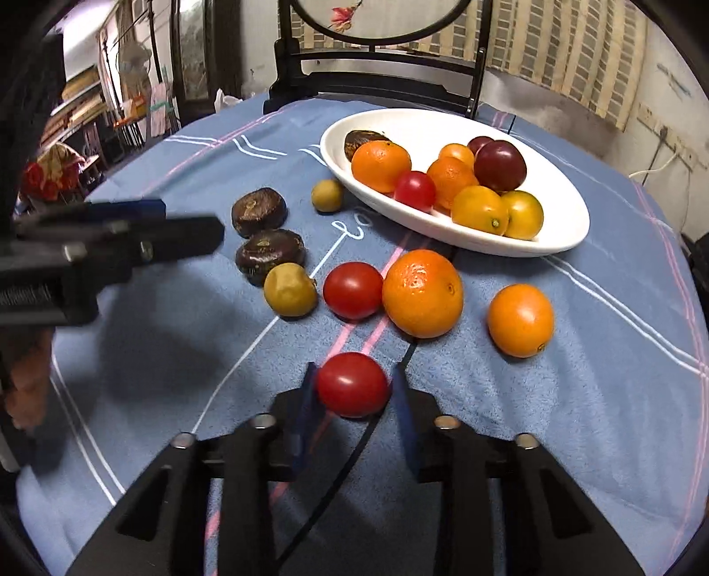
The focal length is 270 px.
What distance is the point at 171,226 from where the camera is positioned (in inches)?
3.19

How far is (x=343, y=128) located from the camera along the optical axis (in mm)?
235

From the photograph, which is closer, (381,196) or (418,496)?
(418,496)

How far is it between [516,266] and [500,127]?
36.3 cm

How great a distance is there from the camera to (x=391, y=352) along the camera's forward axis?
13.5 centimetres

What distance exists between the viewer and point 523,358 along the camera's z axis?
0.130 meters

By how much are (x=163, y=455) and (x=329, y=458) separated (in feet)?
0.237

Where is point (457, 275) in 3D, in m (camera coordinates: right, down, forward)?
(0.050, -0.013, 0.128)

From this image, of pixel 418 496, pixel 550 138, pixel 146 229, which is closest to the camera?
pixel 146 229

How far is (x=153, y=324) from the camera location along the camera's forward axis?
5.51 inches

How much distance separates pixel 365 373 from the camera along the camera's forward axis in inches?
4.09

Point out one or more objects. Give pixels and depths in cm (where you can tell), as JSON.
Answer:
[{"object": "white oval dish", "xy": [554, 239]}, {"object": "blue striped tablecloth", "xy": [598, 399]}, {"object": "yellow-green fruit", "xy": [290, 289], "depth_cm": 13.3}, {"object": "red cherry tomato", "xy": [352, 384], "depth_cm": 10.1}, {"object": "smaller orange", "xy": [521, 320], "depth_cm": 11.4}]

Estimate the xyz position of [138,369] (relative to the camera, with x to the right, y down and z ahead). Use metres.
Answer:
(-0.130, 0.041, 0.122)

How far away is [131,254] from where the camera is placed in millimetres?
66

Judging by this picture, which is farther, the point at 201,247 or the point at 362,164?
the point at 362,164

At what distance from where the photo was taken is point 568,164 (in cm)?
30.6

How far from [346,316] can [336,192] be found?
97mm

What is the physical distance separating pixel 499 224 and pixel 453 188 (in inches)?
1.81
